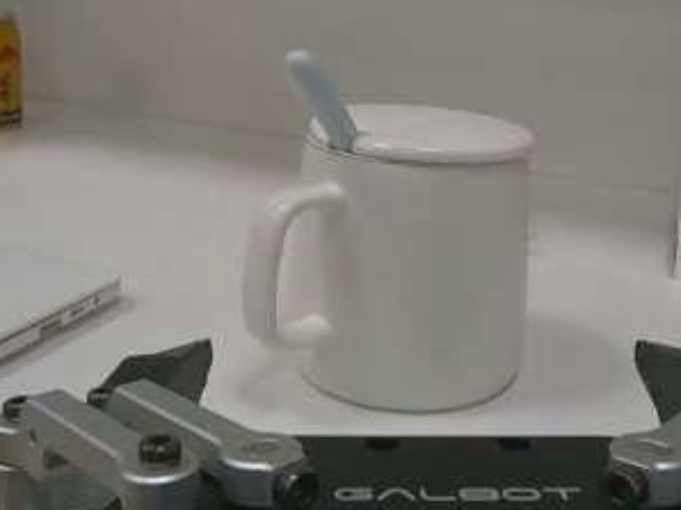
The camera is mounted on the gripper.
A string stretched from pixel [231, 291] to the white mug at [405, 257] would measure 0.140 m.
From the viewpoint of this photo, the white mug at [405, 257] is 0.305 m away.
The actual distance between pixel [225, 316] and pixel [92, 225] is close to 0.143 m.
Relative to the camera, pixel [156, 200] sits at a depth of 0.552 m.
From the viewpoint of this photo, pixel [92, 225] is 0.503 m away.
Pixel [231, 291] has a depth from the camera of 0.424 m.
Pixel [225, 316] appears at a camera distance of 0.399 m.
